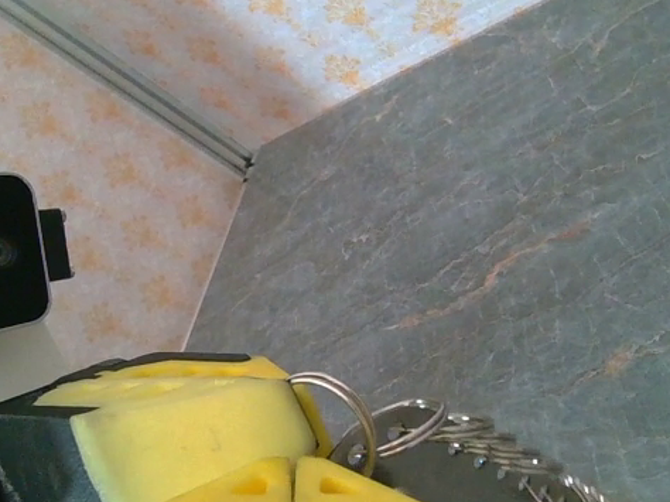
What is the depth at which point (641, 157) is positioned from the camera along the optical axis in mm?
375

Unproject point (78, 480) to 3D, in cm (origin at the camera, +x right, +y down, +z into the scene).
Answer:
(-4.5, 4.0, 9.2)

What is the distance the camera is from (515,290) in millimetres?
395

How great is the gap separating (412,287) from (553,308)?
0.13 meters

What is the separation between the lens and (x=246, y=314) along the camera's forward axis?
2.115 ft

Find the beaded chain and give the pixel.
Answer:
[553,497]

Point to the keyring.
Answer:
(337,399)

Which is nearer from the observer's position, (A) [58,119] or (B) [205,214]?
(A) [58,119]

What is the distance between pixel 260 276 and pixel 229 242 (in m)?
0.13

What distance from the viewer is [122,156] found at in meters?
0.79

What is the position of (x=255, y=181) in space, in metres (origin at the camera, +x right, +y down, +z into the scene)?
(-0.118, -0.101, 0.809)

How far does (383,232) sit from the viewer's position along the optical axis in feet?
1.75

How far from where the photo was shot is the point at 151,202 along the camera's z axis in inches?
32.15

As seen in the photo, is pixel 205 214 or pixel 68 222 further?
pixel 205 214

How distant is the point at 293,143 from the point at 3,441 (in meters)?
0.70

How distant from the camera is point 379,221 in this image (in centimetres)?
54.7

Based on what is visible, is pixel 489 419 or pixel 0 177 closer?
pixel 0 177

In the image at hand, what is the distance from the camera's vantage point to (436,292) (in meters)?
0.45

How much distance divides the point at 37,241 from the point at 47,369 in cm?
3.9
